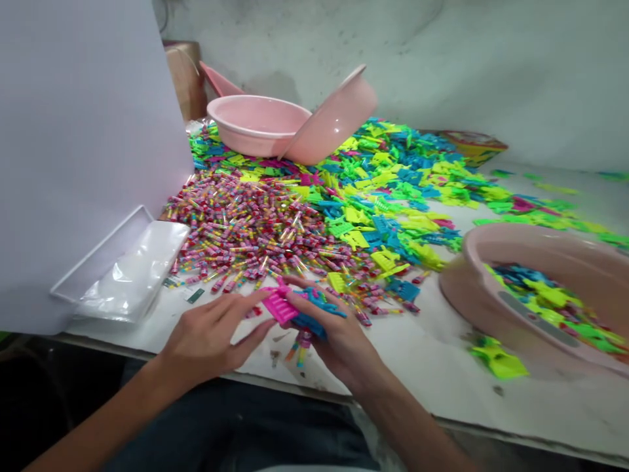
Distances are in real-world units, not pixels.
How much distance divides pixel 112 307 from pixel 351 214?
0.522 meters

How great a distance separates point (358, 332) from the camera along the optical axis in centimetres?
24.9

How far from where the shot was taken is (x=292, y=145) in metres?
0.544

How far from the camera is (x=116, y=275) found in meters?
0.267

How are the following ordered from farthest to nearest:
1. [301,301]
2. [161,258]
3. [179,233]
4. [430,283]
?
[430,283]
[179,233]
[161,258]
[301,301]

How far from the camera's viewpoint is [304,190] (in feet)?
1.725

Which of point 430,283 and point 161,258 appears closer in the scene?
point 161,258

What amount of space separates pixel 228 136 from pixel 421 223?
2.152ft

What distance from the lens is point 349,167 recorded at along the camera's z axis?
0.768m

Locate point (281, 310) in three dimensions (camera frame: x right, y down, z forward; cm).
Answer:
(-3.9, 11.6, 24.2)

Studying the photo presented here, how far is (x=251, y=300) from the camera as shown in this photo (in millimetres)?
208

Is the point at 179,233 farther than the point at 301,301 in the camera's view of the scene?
Yes

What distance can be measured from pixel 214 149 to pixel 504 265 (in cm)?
87.8

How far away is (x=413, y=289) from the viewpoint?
1.635ft

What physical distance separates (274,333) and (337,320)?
15.1 centimetres

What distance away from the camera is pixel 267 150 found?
0.622m

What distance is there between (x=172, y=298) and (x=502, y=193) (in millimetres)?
1052

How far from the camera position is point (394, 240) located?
1.749 feet

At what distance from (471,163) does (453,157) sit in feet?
0.593

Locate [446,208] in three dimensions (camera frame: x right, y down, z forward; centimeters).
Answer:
(38.6, -11.4, 80.7)

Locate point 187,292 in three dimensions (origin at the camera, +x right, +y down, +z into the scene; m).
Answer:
(-0.225, 0.138, 0.326)

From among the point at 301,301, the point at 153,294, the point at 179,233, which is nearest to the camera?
the point at 301,301

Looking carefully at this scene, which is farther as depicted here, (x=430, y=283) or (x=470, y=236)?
(x=430, y=283)
